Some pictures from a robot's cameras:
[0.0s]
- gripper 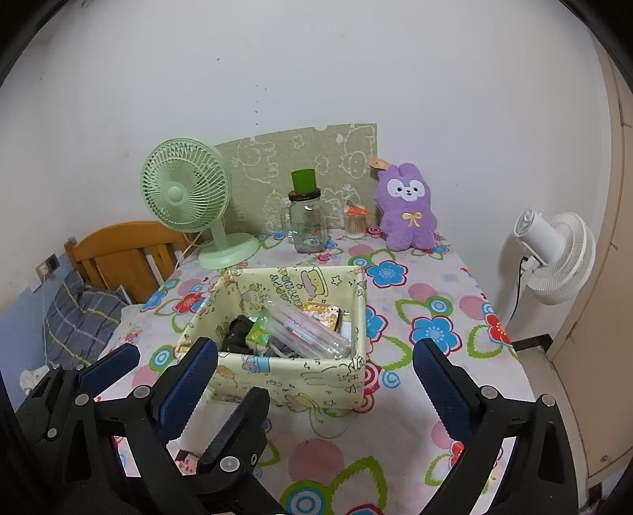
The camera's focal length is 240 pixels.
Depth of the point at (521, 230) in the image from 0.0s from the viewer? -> Approximately 18.8 in.
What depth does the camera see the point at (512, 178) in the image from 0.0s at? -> Approximately 20.3 in.
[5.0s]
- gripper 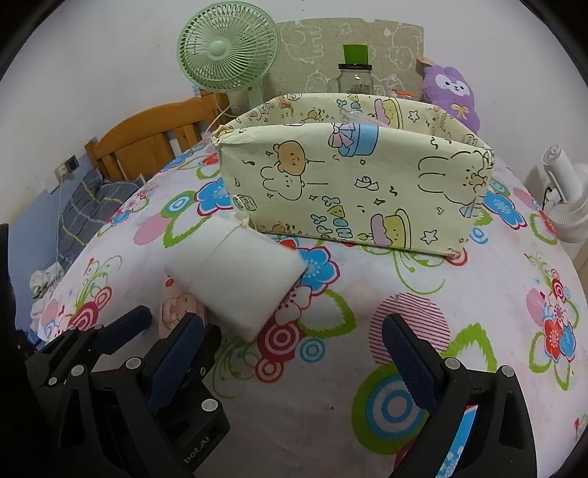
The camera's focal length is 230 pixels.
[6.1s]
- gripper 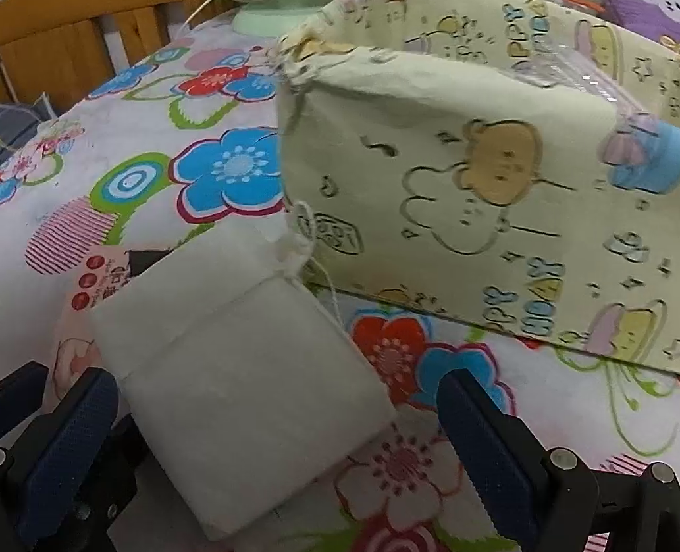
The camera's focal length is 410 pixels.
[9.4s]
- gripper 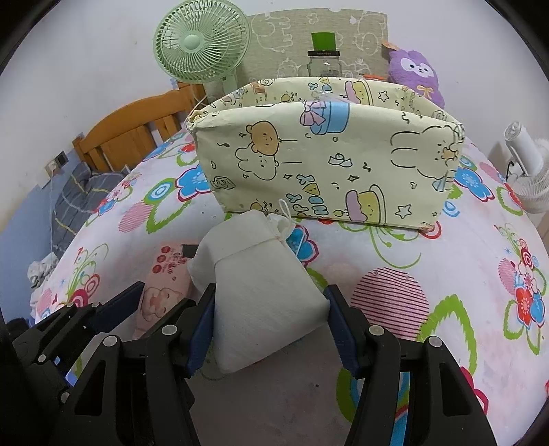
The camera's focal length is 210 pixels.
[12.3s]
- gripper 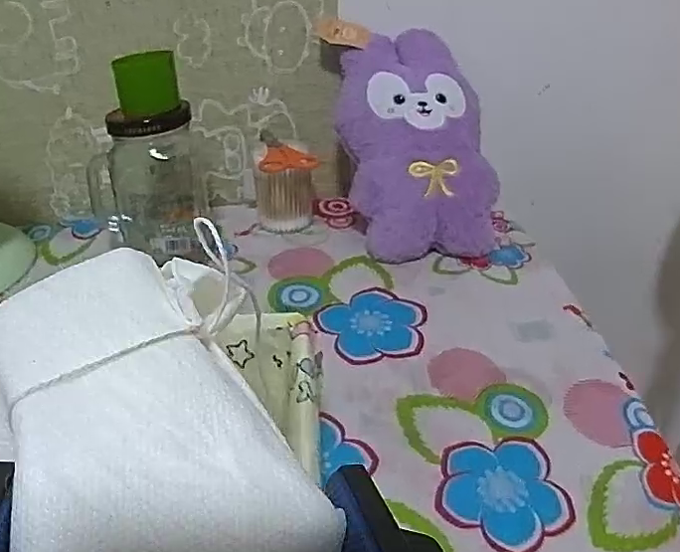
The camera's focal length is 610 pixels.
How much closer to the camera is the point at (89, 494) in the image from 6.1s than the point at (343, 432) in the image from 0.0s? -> 5.5 in.
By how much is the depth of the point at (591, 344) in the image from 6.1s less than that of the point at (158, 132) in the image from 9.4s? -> 21.6 in.
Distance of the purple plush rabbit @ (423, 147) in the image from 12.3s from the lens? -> Approximately 20.3 in.
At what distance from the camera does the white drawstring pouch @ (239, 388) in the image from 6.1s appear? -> Approximately 4.2 in.
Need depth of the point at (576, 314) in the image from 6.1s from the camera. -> Approximately 4.8 in.
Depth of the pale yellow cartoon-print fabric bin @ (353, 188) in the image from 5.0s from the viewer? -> Approximately 5.5 in.
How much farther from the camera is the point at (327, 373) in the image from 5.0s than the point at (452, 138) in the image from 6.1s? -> 1.1 in.
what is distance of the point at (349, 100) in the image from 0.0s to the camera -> Approximately 19.2 in.
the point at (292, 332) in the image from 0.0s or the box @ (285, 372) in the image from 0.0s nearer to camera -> The box @ (285, 372) in the image from 0.0s.
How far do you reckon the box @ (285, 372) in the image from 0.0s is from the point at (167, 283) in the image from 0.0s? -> Approximately 19.0 in.
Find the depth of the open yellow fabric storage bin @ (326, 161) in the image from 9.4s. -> Approximately 5.0 in.
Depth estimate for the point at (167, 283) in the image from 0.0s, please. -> Approximately 21.1 in.
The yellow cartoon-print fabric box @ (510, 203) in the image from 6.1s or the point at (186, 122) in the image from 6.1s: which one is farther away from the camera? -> The point at (186, 122) in the image from 6.1s.
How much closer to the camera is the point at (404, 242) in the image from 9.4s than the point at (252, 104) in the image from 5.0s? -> 12.2 in.
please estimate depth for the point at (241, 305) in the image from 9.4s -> Approximately 3.9 in.
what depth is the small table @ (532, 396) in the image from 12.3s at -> Approximately 15.2 in.
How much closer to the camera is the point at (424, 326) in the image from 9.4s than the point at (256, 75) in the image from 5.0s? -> 9.5 in.
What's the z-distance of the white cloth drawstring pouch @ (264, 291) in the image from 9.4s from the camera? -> Approximately 4.0 in.
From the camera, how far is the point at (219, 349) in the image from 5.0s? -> Approximately 5.3 in.
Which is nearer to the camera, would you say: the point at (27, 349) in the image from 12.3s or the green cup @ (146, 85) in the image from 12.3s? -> The point at (27, 349) in the image from 12.3s.
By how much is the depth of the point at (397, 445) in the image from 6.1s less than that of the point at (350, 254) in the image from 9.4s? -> 1.0 in.
